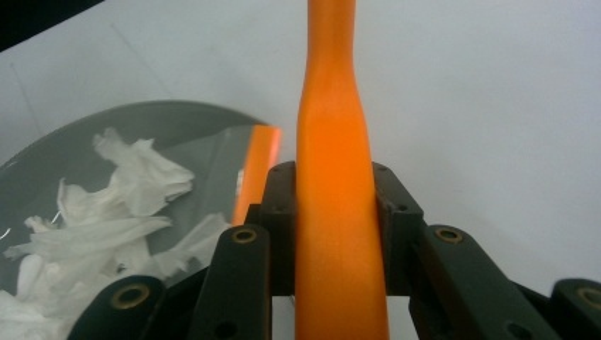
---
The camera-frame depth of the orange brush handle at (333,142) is 9.4 cm.
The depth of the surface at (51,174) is 19.7 cm.
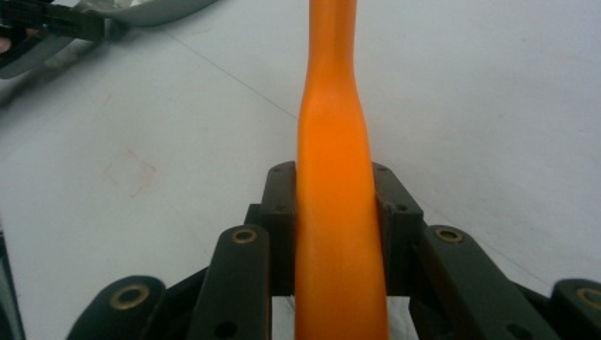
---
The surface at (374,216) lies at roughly 8.3 cm from the camera.
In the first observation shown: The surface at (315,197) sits 8.5 cm from the camera.
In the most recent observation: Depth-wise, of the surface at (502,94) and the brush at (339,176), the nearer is the brush at (339,176).
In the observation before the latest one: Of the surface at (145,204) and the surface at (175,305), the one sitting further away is the surface at (145,204).
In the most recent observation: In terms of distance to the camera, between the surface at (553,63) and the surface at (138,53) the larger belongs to the surface at (138,53).
